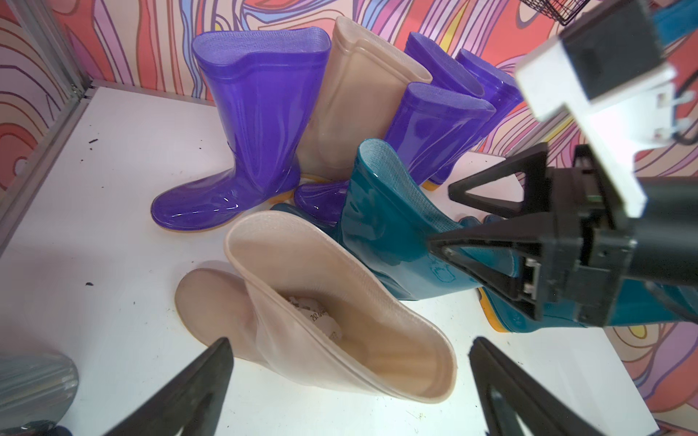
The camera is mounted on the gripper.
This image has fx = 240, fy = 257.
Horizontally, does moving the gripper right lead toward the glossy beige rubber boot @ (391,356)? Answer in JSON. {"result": true}
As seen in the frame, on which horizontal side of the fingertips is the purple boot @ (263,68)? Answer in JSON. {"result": "left"}
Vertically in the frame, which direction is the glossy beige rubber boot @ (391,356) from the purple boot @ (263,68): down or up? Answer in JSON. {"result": "down"}
